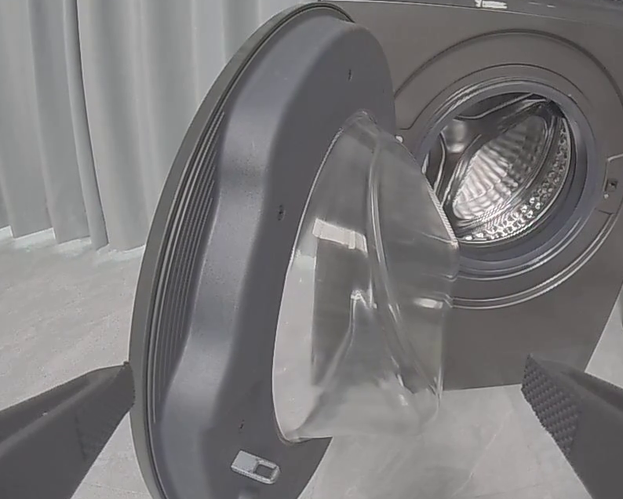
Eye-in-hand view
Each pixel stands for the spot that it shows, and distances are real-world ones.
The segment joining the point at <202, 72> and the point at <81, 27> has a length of 34.9 cm.
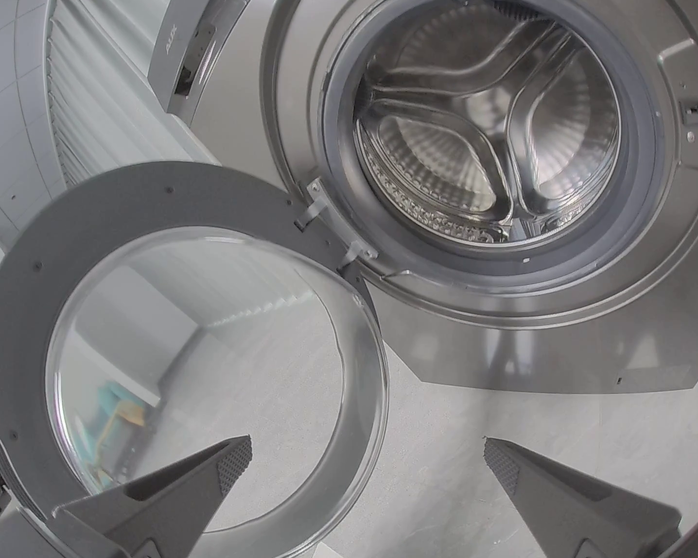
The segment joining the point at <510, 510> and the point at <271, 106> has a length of 67.3 cm.
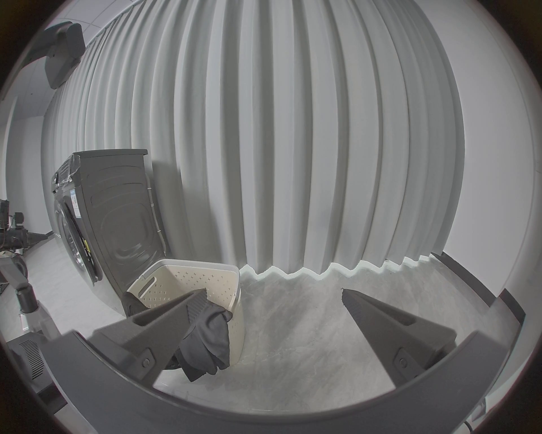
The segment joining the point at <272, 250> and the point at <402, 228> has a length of 91.5 cm.
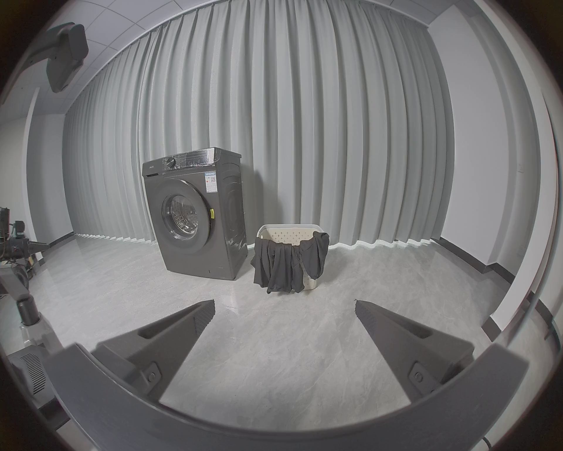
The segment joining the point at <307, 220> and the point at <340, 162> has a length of 57.7 cm.
